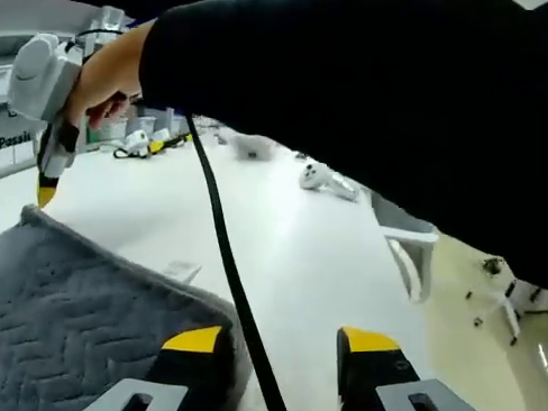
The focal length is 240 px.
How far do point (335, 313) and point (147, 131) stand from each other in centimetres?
337.1

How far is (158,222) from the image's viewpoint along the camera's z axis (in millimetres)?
255

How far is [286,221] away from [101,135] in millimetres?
2908

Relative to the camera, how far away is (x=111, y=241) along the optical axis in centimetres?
20.1

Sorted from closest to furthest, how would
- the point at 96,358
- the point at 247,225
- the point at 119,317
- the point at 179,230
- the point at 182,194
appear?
the point at 96,358
the point at 119,317
the point at 179,230
the point at 247,225
the point at 182,194

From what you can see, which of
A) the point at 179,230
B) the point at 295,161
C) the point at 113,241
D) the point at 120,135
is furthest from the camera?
the point at 120,135

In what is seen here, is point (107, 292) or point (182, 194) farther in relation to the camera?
point (182, 194)

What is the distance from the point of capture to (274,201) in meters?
0.373

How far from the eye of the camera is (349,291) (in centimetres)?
17.6

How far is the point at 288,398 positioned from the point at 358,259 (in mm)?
163

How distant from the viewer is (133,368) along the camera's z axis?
0.276ft

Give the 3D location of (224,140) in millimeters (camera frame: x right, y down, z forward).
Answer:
(-244, -319, 1127)

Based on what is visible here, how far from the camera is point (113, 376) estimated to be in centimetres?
7.5

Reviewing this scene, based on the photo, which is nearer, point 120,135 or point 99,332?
point 99,332

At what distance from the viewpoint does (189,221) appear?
27.0 cm

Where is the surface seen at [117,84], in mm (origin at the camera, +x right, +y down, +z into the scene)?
(-134, -107, 154)

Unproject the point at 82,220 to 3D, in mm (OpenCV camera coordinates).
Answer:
(-246, 13, 233)

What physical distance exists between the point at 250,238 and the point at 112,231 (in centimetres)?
15.8

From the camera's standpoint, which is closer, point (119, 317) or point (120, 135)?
point (119, 317)

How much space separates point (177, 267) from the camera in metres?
0.181

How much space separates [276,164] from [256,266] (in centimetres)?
55.4

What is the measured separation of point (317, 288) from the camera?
6.99 inches

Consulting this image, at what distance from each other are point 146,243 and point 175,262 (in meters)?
0.049
